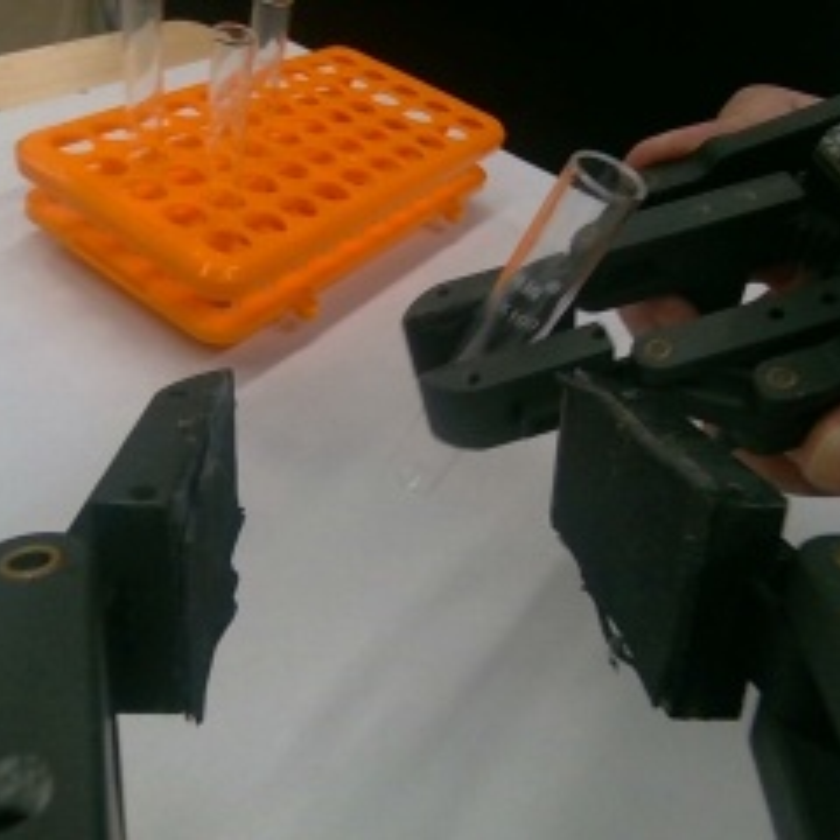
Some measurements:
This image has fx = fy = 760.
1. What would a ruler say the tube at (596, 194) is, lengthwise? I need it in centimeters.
4.3 cm
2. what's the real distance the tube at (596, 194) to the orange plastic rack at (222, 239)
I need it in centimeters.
18.7 cm
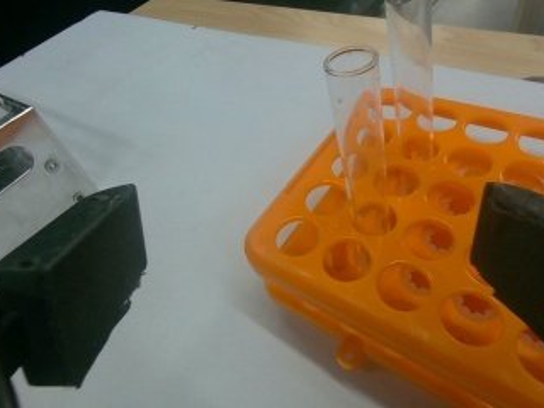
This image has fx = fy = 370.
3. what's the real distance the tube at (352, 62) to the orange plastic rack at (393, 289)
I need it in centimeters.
7.8 cm
